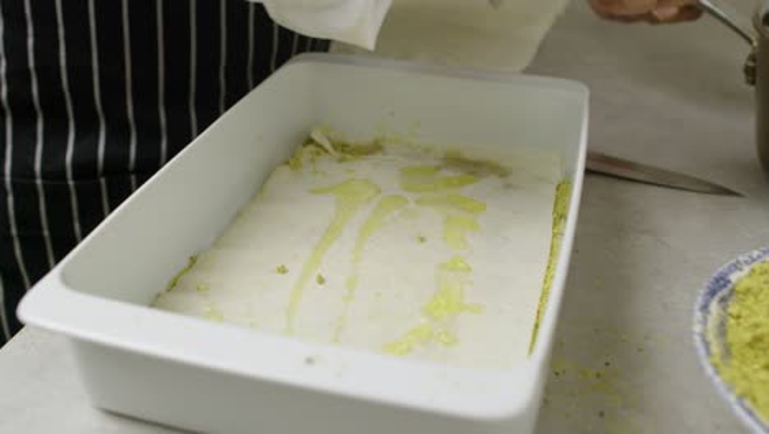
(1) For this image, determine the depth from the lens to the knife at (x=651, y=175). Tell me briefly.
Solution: The scene depth at the knife at (x=651, y=175) is 951 mm.
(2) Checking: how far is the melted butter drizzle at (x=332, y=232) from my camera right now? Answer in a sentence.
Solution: Seen from the camera, the melted butter drizzle at (x=332, y=232) lies at a depth of 823 mm.
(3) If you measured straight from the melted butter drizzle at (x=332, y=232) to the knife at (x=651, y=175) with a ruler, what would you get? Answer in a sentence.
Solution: The knife at (x=651, y=175) lies at a distance from the melted butter drizzle at (x=332, y=232) of about 275 mm.
